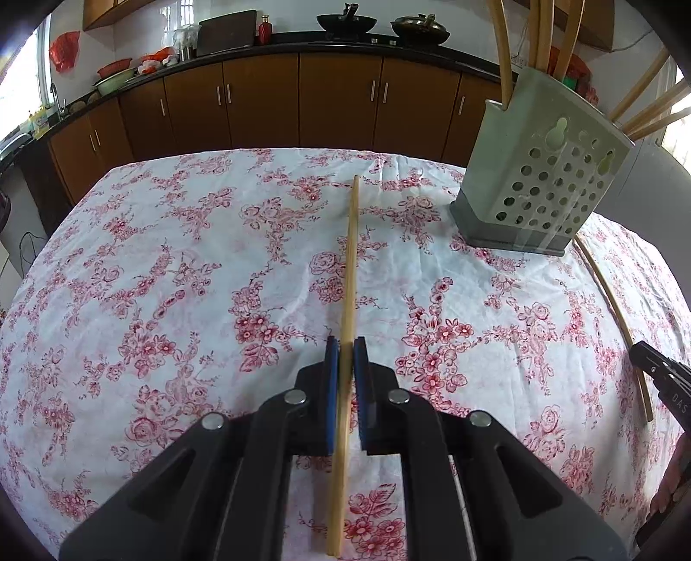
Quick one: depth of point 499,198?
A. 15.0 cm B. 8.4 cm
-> A. 15.0 cm
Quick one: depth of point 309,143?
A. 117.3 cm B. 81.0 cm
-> A. 117.3 cm
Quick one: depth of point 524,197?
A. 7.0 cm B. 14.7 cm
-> B. 14.7 cm
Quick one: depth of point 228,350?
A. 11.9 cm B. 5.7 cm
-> A. 11.9 cm
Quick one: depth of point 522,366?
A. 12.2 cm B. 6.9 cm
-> A. 12.2 cm
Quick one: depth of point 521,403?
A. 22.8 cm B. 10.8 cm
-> B. 10.8 cm
